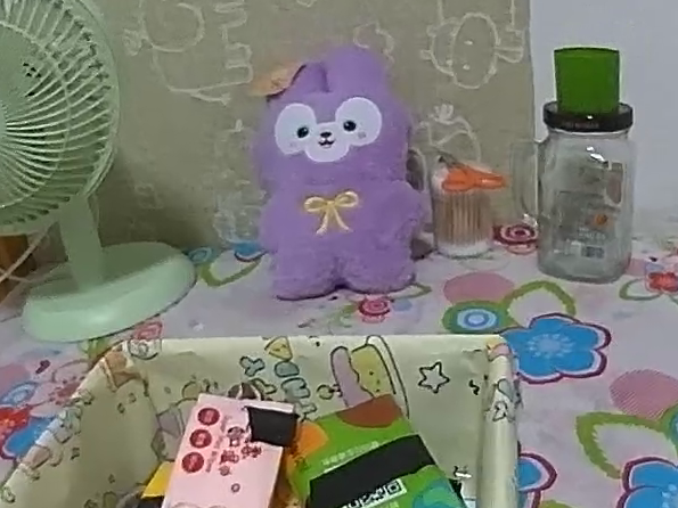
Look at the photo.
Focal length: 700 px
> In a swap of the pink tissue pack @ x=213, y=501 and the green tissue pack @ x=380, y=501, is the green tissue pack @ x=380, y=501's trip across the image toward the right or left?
Left
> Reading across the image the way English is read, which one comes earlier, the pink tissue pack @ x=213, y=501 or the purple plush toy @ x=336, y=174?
The pink tissue pack
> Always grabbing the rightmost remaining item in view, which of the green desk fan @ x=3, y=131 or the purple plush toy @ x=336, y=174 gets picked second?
The green desk fan
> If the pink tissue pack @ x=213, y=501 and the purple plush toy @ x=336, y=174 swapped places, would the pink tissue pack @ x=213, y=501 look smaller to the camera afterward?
Yes
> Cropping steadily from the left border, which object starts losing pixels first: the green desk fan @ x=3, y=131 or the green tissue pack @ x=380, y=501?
The green desk fan
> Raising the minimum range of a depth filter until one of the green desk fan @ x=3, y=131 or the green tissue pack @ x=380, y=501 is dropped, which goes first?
The green tissue pack
